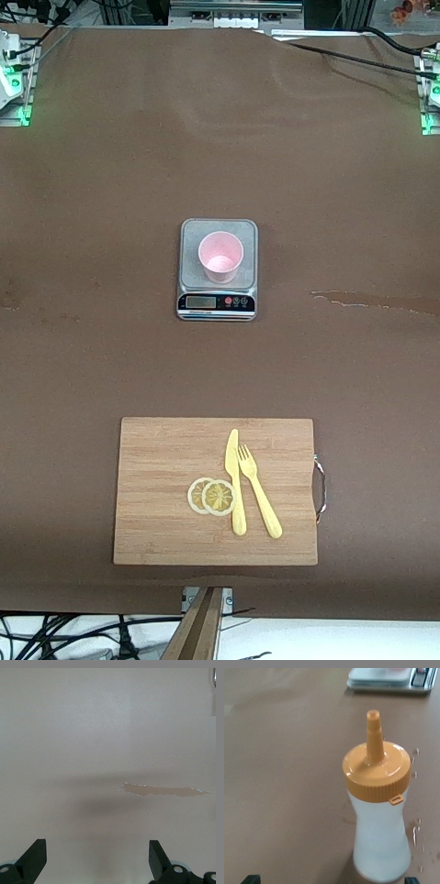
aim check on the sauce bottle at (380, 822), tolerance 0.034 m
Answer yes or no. No
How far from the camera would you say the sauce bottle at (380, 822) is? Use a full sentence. From the viewpoint of this photo, the sauce bottle at (380, 822) is 0.203 m away.
